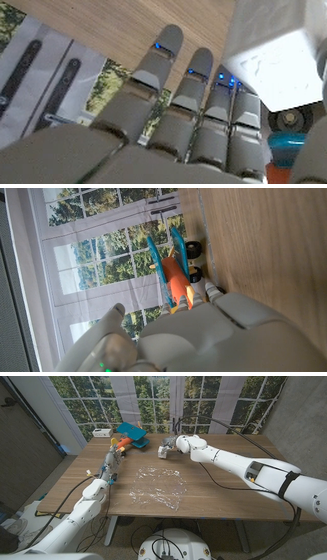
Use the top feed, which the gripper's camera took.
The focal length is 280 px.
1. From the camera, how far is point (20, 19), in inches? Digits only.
16.3
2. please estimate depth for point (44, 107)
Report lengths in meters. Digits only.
0.404
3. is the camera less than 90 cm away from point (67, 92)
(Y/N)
Y
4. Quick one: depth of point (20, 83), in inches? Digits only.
15.7
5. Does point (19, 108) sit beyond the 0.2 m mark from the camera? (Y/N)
Y
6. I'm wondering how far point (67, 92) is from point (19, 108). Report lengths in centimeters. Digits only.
5.2
